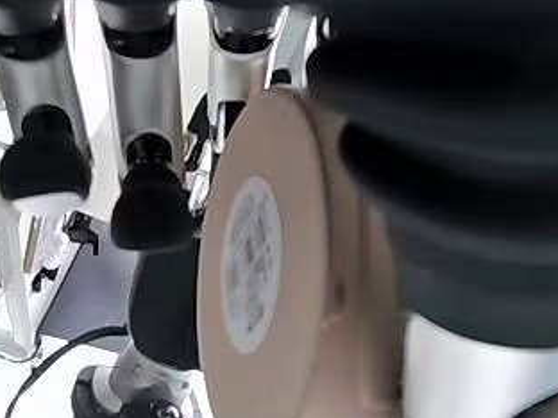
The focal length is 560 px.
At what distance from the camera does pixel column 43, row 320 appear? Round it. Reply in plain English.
The estimated depth of pixel column 43, row 320 from the camera is 92 centimeters.

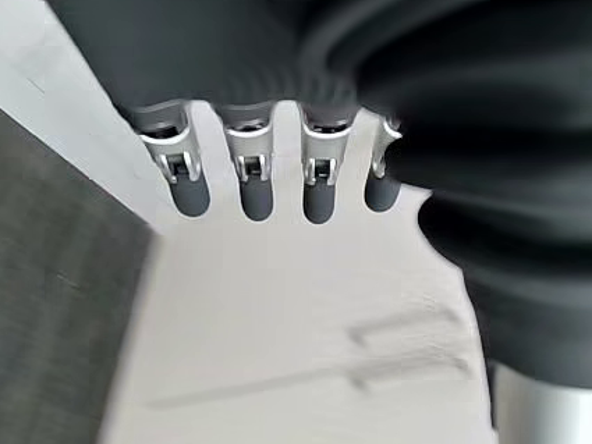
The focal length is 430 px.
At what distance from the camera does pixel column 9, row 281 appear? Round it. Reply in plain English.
The estimated depth of pixel column 9, row 281 from the camera is 63 centimeters.

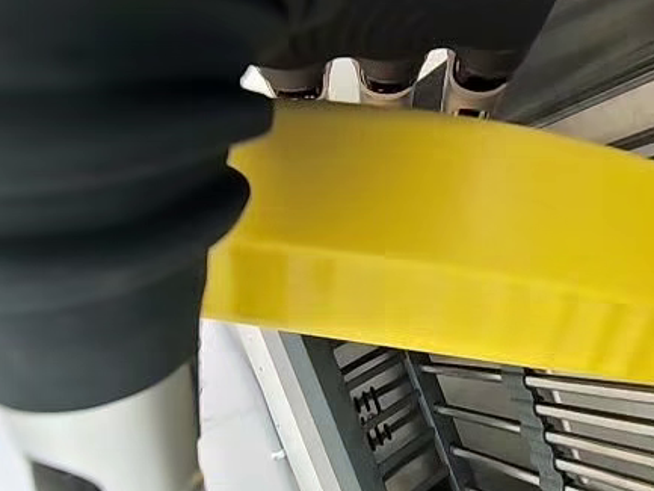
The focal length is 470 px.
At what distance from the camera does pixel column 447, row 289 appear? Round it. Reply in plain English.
The estimated depth of pixel column 447, row 289 from the camera is 10 centimeters.

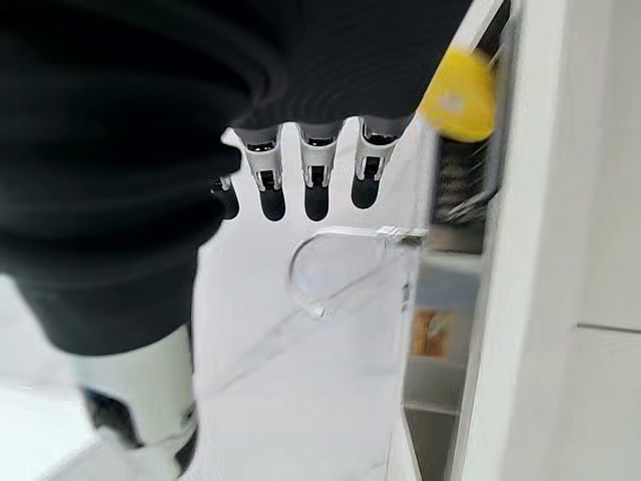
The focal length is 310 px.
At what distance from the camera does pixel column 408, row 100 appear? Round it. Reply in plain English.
The estimated depth of pixel column 408, row 100 from the camera is 9 centimeters.

